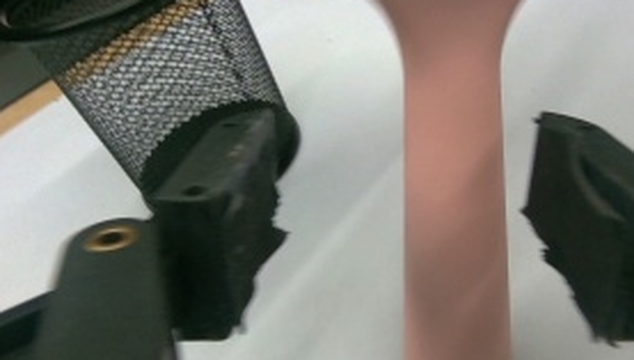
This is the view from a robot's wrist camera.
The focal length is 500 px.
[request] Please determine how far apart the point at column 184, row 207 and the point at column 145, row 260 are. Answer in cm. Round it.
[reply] Approx. 1cm.
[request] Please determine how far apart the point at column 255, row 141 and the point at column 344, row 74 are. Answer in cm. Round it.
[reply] Approx. 20cm.
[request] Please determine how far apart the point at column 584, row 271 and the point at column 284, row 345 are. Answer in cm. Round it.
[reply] Approx. 11cm.
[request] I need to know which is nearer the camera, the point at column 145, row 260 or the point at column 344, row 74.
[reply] The point at column 145, row 260.
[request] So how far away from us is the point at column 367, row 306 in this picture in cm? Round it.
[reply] Approx. 17cm.
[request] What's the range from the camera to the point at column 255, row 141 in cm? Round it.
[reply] Approx. 10cm.
